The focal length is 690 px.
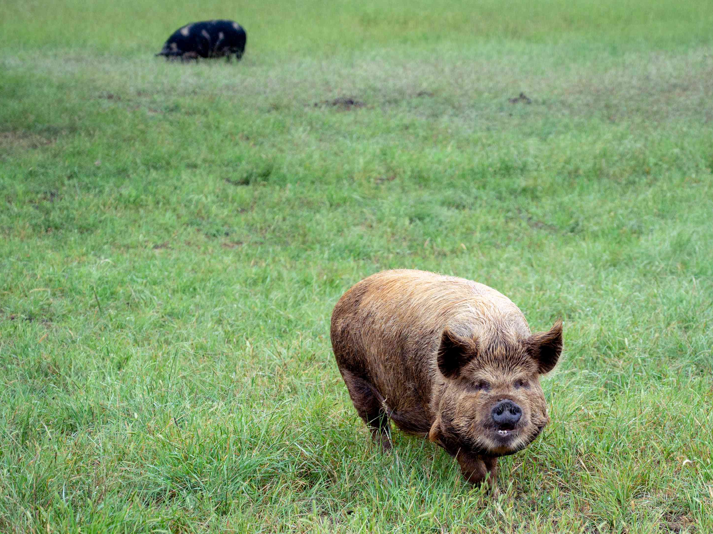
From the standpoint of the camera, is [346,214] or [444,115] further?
[444,115]

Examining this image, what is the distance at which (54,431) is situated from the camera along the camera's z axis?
354 centimetres

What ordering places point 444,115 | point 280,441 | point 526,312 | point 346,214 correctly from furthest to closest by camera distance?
point 444,115
point 346,214
point 526,312
point 280,441

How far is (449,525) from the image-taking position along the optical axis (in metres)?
2.92

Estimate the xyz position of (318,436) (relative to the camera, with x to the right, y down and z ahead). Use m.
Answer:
(-0.19, 0.85, 3.46)

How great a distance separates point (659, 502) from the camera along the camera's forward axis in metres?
3.13

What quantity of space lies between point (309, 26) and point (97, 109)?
35.1 feet

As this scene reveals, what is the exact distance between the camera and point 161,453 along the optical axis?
3172mm

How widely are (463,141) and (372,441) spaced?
797 centimetres

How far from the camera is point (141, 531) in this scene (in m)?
2.75

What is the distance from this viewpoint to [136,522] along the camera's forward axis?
9.06 feet

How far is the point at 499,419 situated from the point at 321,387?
66.6 inches

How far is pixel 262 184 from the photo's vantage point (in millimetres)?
8972

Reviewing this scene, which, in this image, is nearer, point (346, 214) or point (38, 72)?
point (346, 214)

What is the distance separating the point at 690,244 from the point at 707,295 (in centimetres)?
127

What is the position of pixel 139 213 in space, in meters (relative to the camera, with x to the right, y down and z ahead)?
(-2.45, -0.60, 7.77)

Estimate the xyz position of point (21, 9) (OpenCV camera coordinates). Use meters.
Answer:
(-10.51, -8.11, 21.57)

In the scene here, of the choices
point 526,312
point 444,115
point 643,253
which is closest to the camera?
point 526,312

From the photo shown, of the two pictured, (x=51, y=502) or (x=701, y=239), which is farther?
(x=701, y=239)

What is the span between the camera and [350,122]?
453 inches

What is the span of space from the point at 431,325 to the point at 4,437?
2213mm

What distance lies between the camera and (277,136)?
10.6 meters

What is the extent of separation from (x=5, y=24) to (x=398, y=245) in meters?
17.0
